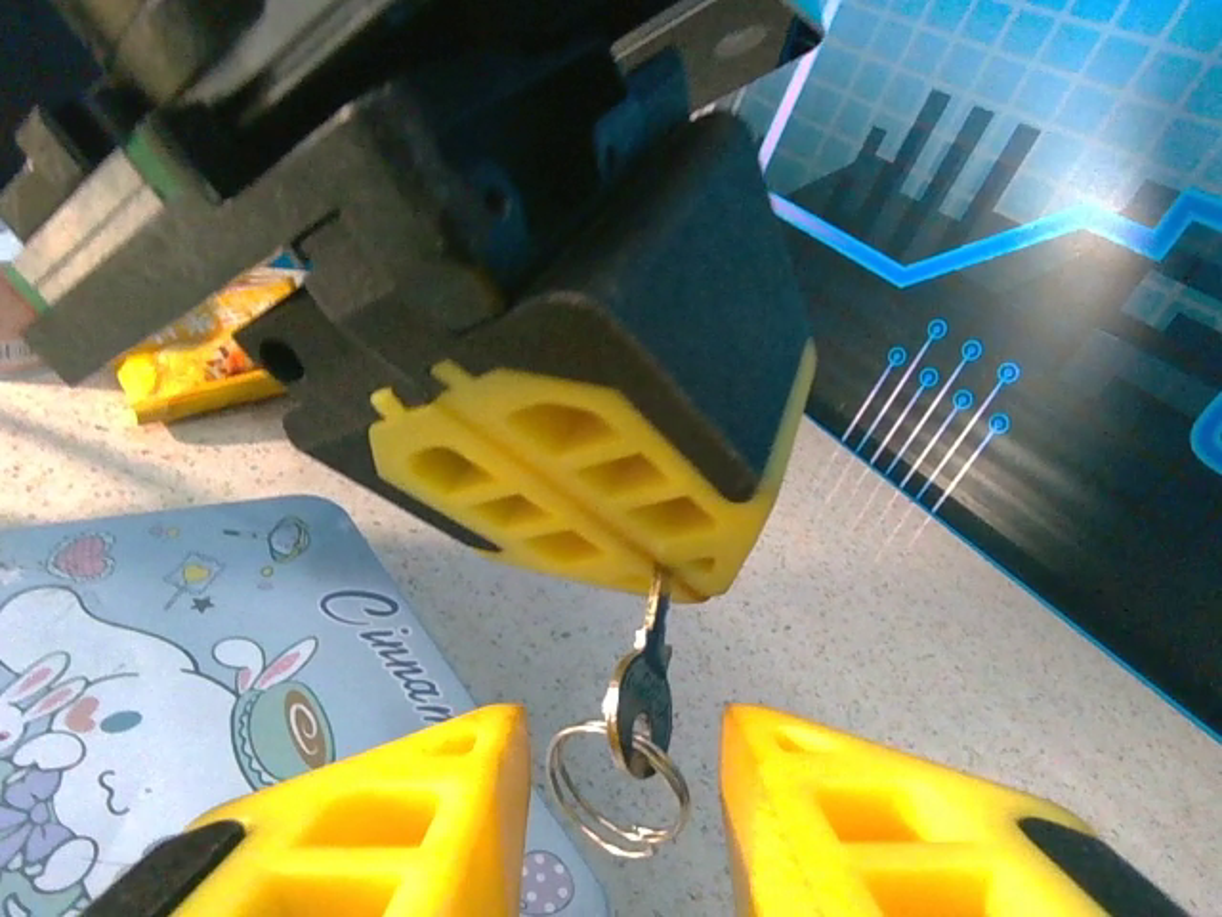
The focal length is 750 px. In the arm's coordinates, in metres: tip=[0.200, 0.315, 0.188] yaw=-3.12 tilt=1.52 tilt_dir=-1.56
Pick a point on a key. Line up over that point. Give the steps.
Key: pixel (652, 669)
Going straight down, the gripper lands at: (623, 747)
Offset right in the picture ~ 0.004 m
Offset up in the picture ~ 0.014 m
Picture right, in the arm's axes = (cos(yaw), sin(yaw)) = (cos(-3.12), sin(-3.12)) = (-1.000, -0.022)
Picture up, in the arm's axes = (-sin(yaw), cos(yaw)) = (0.022, -1.000)
Move = offset right * picture right + offset up * picture up = 0.004 * (-1.000, -0.022) + 0.014 * (0.022, -1.000) = (-0.004, -0.014) m
Target = tip + move = (0.200, 0.315) + (-0.004, -0.014) = (0.196, 0.301) m
Distance to move = sqrt((-0.004)**2 + (-0.014)**2) = 0.015 m
Lined up before the move (within 0.02 m)? 0.015 < 0.02, so yes
